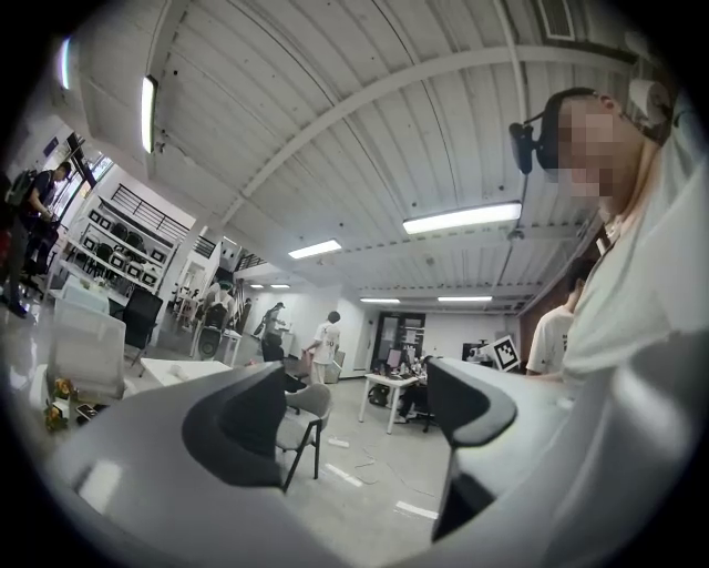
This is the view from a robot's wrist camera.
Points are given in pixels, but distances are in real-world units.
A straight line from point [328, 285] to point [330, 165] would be 388 cm long.
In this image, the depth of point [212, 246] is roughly 715 cm.
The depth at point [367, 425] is 210 cm.
